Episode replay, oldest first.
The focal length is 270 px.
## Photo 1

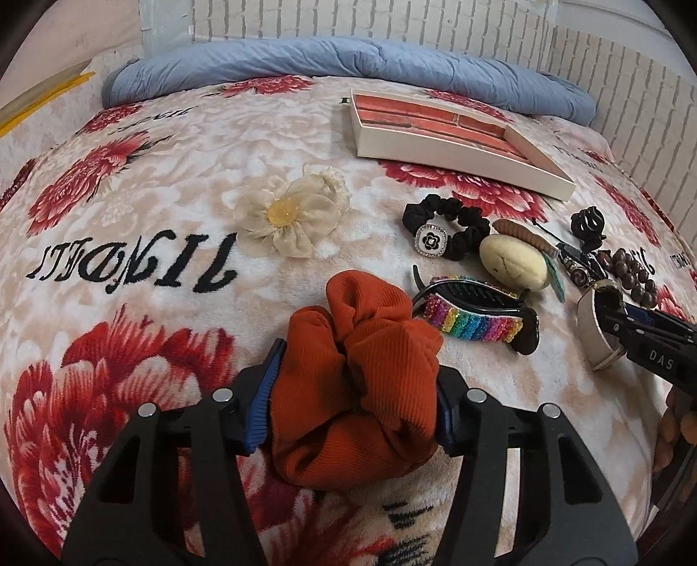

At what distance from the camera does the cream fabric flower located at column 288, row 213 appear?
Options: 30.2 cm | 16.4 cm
16.4 cm
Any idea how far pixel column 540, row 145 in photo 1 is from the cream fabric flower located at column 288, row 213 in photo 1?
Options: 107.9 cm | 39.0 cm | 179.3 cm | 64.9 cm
64.9 cm
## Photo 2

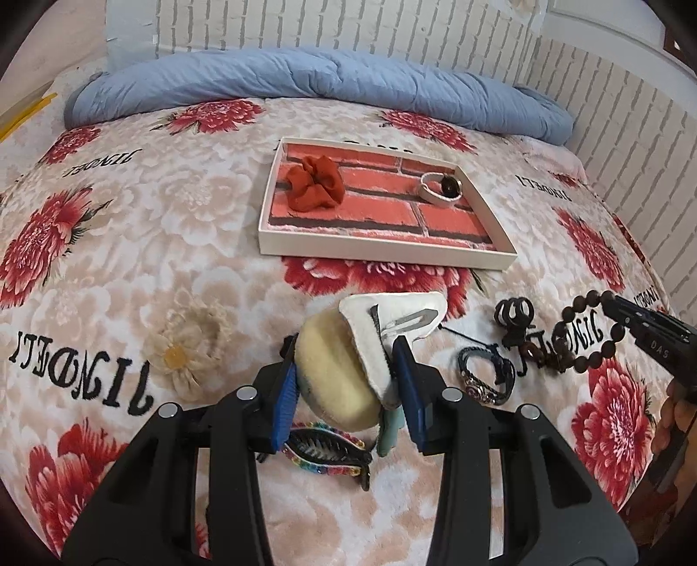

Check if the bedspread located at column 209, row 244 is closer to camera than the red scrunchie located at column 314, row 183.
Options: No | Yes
Yes
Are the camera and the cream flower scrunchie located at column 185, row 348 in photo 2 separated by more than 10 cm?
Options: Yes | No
Yes
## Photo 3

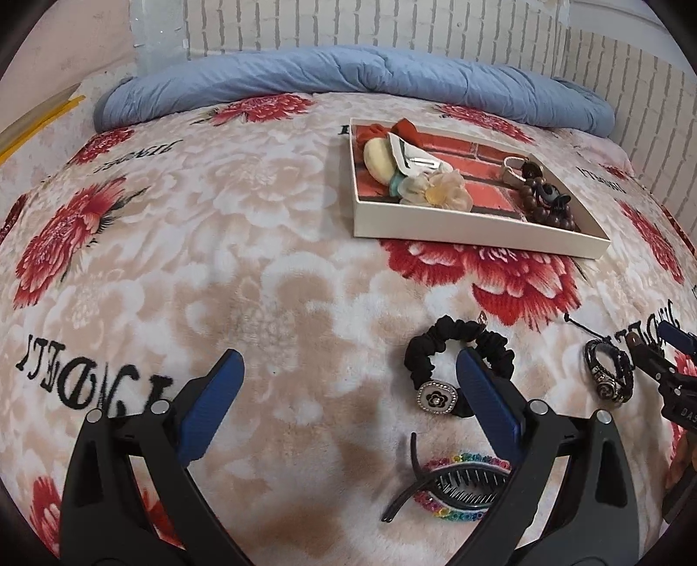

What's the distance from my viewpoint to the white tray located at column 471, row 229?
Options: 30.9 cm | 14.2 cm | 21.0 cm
21.0 cm
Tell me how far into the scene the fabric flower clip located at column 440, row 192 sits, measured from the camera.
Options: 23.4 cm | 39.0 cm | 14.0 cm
23.4 cm
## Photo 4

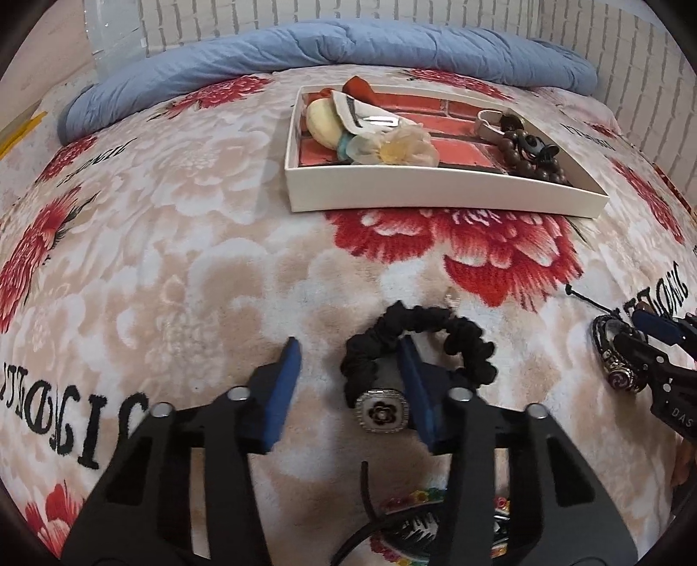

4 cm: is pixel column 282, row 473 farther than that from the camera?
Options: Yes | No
Yes
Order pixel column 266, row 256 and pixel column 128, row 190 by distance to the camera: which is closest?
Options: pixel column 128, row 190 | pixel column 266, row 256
pixel column 266, row 256
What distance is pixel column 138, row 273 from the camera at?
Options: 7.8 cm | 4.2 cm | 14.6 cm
14.6 cm
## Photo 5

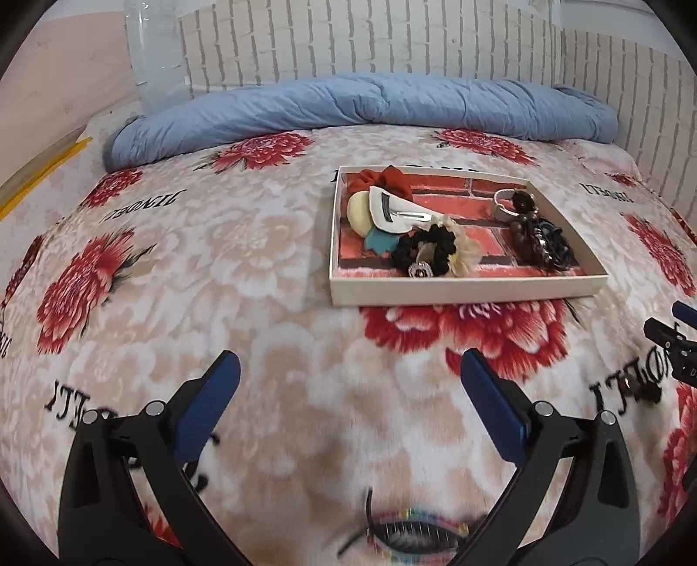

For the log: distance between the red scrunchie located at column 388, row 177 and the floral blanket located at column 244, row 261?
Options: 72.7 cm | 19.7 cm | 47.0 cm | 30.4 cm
19.7 cm
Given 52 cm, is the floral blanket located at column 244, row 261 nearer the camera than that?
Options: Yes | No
Yes
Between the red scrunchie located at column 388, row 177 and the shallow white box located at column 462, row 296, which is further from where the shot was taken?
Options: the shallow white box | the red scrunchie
the red scrunchie
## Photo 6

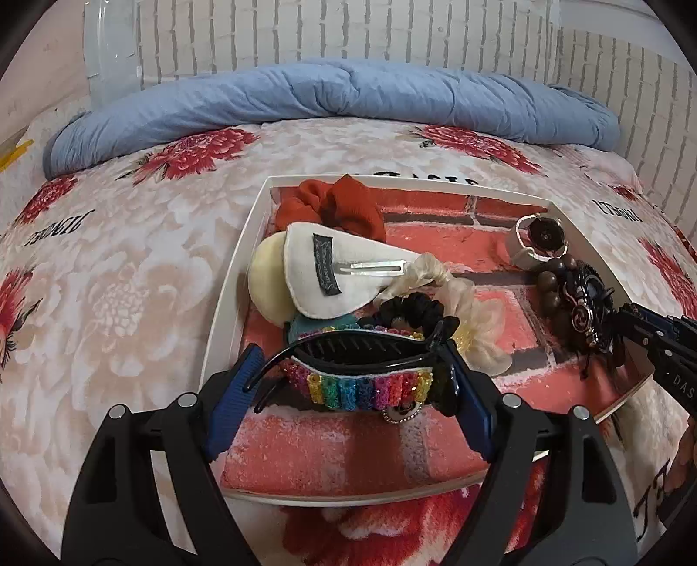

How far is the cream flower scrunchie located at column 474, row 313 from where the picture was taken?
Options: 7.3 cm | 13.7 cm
13.7 cm
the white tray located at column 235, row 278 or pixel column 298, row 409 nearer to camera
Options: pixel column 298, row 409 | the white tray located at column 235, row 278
pixel column 298, row 409
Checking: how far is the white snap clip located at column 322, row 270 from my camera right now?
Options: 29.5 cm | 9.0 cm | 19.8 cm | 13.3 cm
13.3 cm
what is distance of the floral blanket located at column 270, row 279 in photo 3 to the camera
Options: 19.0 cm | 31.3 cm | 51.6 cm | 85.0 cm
19.0 cm
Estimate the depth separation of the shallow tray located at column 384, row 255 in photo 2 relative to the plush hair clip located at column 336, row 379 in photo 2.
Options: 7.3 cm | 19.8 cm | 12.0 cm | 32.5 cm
19.8 cm
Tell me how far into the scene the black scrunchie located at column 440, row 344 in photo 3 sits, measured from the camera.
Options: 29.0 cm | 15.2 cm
15.2 cm
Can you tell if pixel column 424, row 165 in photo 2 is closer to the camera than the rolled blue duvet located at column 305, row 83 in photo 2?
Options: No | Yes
Yes
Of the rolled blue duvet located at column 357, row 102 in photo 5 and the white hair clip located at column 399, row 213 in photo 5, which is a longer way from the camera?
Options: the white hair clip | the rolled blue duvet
the rolled blue duvet
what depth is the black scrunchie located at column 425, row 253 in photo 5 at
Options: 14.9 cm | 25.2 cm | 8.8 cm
25.2 cm
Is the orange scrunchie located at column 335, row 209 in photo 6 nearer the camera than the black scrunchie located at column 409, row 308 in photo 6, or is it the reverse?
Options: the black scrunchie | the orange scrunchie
the black scrunchie
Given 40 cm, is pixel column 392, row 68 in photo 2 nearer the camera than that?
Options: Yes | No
No
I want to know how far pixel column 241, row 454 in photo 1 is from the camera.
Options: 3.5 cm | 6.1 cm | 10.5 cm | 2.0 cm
6.1 cm
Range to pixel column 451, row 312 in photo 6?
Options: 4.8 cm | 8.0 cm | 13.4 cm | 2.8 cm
13.4 cm
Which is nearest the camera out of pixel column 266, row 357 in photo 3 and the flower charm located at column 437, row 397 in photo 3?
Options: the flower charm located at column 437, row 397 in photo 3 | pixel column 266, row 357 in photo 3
the flower charm located at column 437, row 397 in photo 3
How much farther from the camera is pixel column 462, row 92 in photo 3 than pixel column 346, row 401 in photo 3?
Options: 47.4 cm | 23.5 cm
47.4 cm
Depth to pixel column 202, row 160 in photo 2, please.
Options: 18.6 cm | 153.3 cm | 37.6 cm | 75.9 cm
37.6 cm
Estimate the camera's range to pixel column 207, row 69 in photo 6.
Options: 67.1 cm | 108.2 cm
67.1 cm
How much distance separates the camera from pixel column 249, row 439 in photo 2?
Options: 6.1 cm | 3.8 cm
6.1 cm
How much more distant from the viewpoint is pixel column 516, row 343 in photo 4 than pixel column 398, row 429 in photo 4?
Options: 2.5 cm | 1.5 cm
2.5 cm
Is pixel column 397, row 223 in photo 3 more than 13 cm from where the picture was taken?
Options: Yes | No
Yes
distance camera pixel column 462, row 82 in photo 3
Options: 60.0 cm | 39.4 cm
60.0 cm
